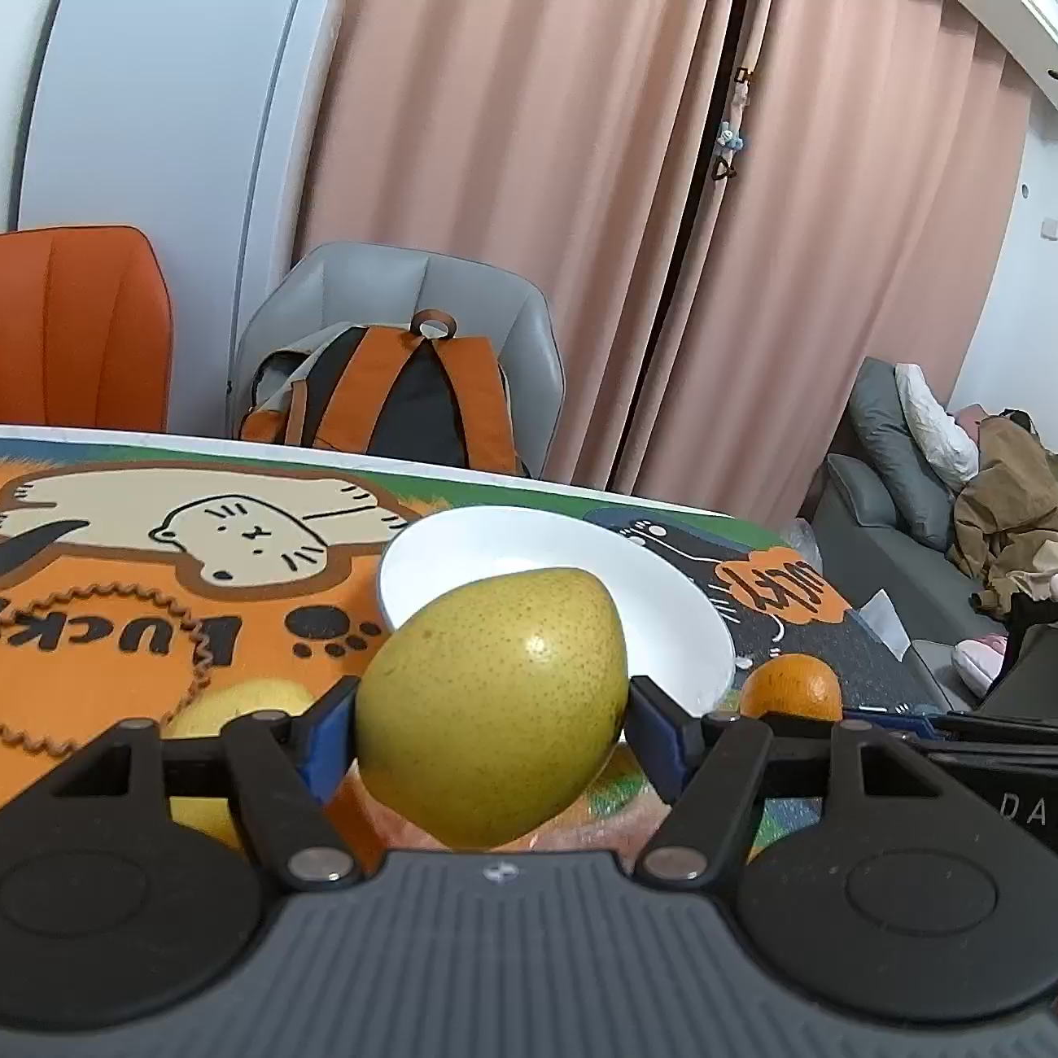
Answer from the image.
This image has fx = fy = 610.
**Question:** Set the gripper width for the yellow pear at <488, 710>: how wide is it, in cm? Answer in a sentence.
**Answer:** Measured across, the yellow pear at <488, 710> comes to 6.0 centimeters.

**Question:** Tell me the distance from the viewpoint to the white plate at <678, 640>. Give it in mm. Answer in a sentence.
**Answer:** Seen from the camera, the white plate at <678, 640> lies at a depth of 356 millimeters.

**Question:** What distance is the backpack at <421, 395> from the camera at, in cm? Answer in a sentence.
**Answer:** The camera is separated from the backpack at <421, 395> by 76.1 centimeters.

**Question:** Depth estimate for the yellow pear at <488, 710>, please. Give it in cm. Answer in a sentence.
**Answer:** The yellow pear at <488, 710> lies at roughly 11.4 centimeters from the camera.

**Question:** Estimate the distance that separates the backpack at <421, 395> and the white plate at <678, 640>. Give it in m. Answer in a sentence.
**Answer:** The backpack at <421, 395> and the white plate at <678, 640> sit about 0.520 meters from each other.

